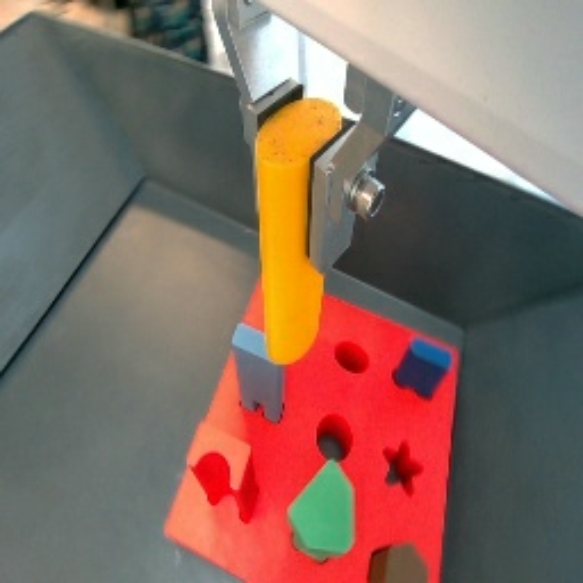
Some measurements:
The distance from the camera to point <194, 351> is forty-three centimetres.
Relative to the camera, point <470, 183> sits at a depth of thirty-seven centimetres.
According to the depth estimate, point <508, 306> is forty-two centimetres from the camera.
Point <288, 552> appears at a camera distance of thirty centimetres.
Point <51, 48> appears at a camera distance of forty-six centimetres.
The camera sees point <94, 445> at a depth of thirty-eight centimetres.
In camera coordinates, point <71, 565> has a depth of thirty-four centimetres.
